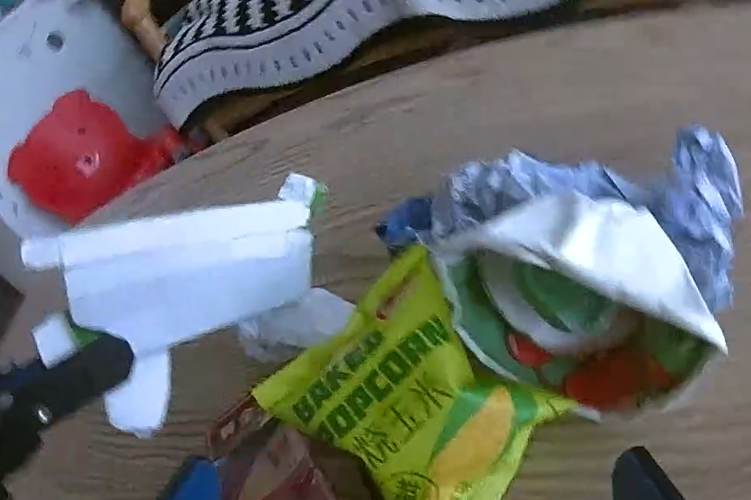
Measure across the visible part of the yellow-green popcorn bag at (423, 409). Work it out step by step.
Physical span ≈ 7.6 cm
Endpoints: (344, 329), (504, 491)
Apparent span = √((504 − 344)² + (491 − 329)²) = 228 px
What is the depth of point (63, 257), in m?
0.14
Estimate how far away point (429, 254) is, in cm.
15.7
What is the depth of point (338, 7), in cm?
73.8
